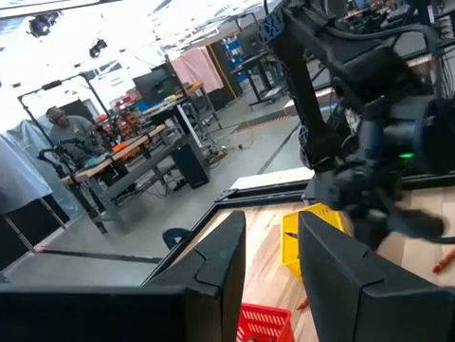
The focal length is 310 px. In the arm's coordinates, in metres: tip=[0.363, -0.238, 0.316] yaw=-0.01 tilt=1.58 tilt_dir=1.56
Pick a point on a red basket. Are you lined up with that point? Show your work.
Red basket: pixel (264, 322)
Going straight down, the gripper lands: below the image
Error right in the image ≈ -0.105 m
Error up in the image ≈ 0.257 m
Image right, in the arm's axes = (cos(yaw), sin(yaw)) = (cos(-0.01), sin(-0.01)) = (1.000, -0.010)
Image up, in the arm's axes = (-sin(yaw), cos(yaw)) = (0.010, 1.000)
Move = error right × image right + error up × image up = -0.105 × (1.000, -0.010) + 0.257 × (0.010, 1.000) = (-0.102, 0.258) m
Target = tip + move = (0.363, -0.238) + (-0.102, 0.258) = (0.261, 0.020) m
Length of the move = √((-0.102)² + 0.258²) = 0.277 m
Lined up (within 0.02 m)? 0.277 ≥ 0.02, so no
